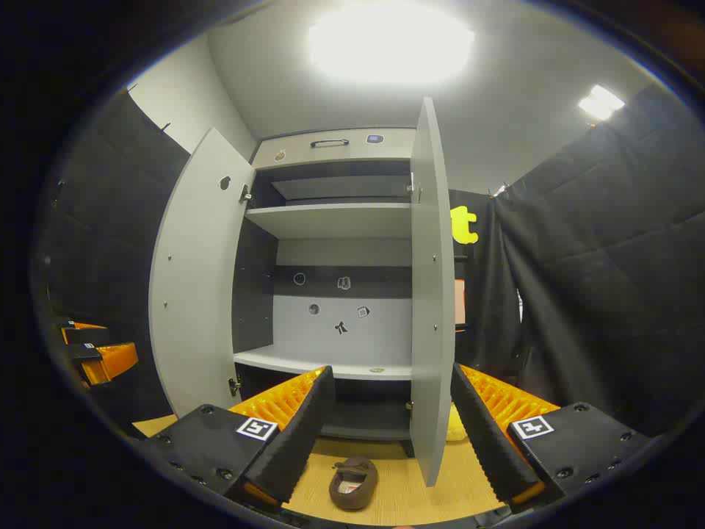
Kindly provide the distance between the spot at x=306, y=229 and the spot at x=321, y=337. Answer in inches. Leave out the unit. -> 16.5
What's the distance from my viewpoint to the spot at x=233, y=195 in inches? Leave out the unit. -> 21.9
Which object has the greater depth, the spot at x=432, y=189 or the spot at x=321, y=337? -> spot at x=321, y=337
What's the distance from my viewpoint to the spot at x=363, y=204 in inches? Leave out the unit. -> 23.2
What's the depth of the spot at x=283, y=281 in this frame in inches? Leave out the unit. -> 33.3
How far back from the lens is the spot at x=325, y=266 in inches? Leave out the unit. -> 32.8
